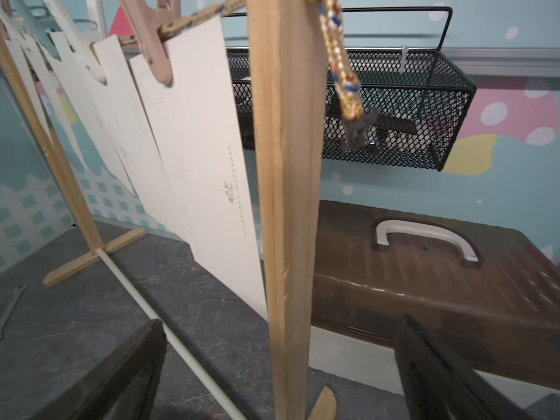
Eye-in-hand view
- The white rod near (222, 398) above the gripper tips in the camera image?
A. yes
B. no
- B
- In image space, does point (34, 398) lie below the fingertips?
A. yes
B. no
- A
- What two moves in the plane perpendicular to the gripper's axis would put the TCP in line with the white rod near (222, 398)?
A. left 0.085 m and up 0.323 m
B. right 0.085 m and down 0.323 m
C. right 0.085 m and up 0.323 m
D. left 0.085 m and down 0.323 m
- D
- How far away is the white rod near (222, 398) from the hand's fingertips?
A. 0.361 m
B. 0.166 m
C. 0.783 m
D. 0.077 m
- A
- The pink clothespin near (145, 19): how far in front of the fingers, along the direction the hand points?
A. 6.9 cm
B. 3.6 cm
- A
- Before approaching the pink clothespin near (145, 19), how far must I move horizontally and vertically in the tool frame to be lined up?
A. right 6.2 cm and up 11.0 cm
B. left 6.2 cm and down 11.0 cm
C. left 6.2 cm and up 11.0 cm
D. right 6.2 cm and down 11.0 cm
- C
